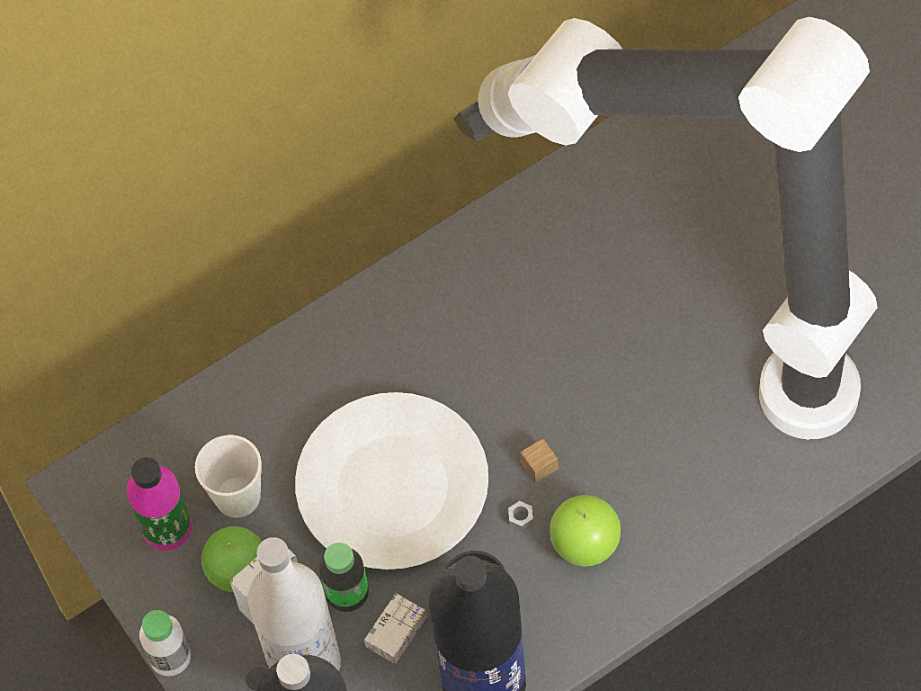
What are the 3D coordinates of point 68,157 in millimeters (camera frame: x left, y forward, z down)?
(411, 2763, -198)

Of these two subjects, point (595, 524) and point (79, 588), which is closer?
point (595, 524)

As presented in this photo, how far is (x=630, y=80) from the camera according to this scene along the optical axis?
97.04 inches

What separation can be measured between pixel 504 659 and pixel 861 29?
0.96 meters

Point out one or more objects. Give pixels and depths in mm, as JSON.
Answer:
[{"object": "nut", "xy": [523, 523], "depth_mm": 2831}, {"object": "coin", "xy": [254, 677], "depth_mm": 2778}]

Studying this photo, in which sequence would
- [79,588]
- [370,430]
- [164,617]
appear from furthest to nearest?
[79,588] → [370,430] → [164,617]

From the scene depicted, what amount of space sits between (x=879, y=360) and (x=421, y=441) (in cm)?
51.5

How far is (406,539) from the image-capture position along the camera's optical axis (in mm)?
2837

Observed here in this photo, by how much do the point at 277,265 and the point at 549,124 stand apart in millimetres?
750

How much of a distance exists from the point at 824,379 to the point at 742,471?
0.477 ft

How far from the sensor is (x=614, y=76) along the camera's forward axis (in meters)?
2.48

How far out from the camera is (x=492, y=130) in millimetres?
2736

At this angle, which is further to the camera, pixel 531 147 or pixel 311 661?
pixel 531 147

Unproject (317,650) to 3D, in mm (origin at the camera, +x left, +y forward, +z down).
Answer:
(146, 2671, 309)

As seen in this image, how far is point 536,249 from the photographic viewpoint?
9.844ft

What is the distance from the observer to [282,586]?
2556 mm

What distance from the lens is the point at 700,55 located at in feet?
7.99

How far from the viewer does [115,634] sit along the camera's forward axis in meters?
3.60
